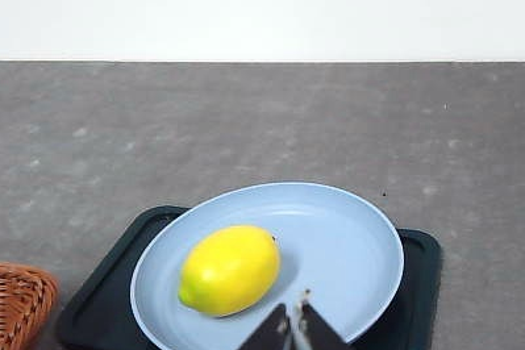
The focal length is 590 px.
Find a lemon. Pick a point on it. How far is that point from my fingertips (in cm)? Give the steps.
Where the fingertips would meet: at (298, 347), depth: about 12.3 cm
Lemon: at (232, 269), depth: about 39.7 cm
Ahead = object depth - fingertip depth = 39.7 - 12.3 = 27.4 cm
Right of the fingertips: about -4.2 cm
Down from the fingertips: about 1.4 cm
Distance = sqrt(ahead^2 + right^2 + down^2) = sqrt(27.4^2 + (-4.2)^2 + 1.4^2) = 27.8 cm
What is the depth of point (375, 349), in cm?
39.3
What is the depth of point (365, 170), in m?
0.576
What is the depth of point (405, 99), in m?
0.683
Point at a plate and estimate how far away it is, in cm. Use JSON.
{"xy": [349, 253], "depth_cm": 45.7}
